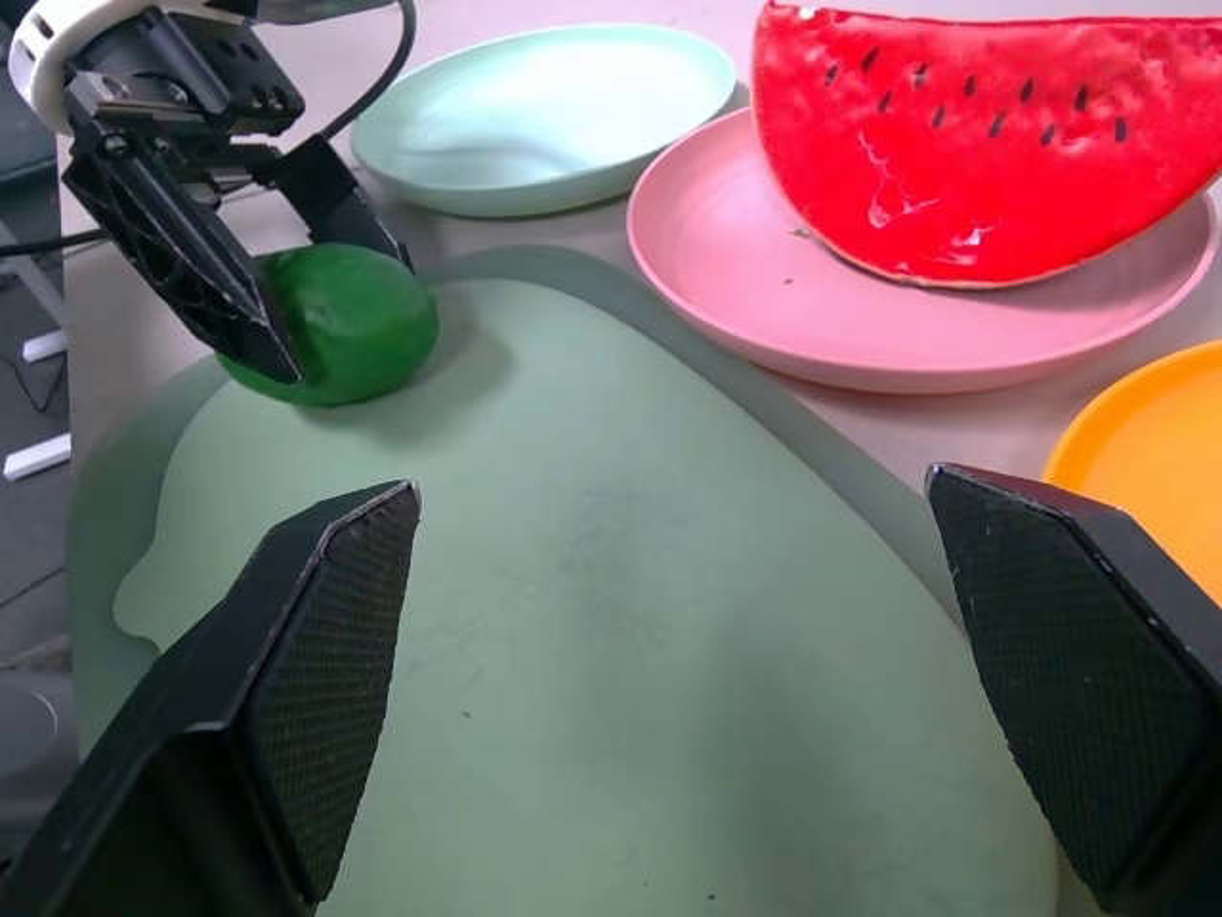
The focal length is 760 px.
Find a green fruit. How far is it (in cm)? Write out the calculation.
Pixel: (358, 310)
Endpoints: (303, 403), (369, 250)
Size in pixels = sqrt((369 - 303)**2 + (403 - 250)**2) = 167 px
Actual size ~ 5.4 cm
Depth = focal length * actual size / size in pixels = 760 * 5.4 / 167 = 24.6 cm
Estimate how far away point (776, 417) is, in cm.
22.8
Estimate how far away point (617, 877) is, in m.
0.149
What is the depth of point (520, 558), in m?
0.206
